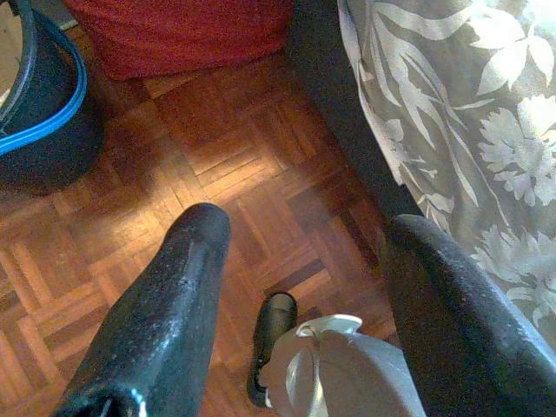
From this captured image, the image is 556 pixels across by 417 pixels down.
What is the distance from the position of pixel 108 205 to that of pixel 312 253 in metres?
0.393

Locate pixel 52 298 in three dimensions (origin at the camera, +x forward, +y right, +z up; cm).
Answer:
(62.3, -40.3, -16.0)

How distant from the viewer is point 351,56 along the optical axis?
436mm

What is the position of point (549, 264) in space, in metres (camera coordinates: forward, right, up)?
(0.345, 0.272, -0.056)

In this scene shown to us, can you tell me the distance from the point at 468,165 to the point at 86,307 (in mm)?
646

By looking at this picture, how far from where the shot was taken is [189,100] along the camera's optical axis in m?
0.681

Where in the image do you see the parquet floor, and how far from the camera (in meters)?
[227,174], 0.673 meters

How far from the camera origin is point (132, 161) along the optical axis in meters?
0.660

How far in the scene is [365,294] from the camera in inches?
26.48

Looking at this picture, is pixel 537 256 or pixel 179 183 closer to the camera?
pixel 537 256

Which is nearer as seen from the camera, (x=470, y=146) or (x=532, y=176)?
(x=532, y=176)

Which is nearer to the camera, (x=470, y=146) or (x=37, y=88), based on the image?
(x=470, y=146)

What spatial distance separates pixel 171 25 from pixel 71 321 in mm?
527

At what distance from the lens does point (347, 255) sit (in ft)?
2.226

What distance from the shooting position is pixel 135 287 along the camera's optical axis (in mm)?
64

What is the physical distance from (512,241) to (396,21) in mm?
263

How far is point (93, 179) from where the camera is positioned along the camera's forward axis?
2.132 feet

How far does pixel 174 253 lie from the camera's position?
0.071m
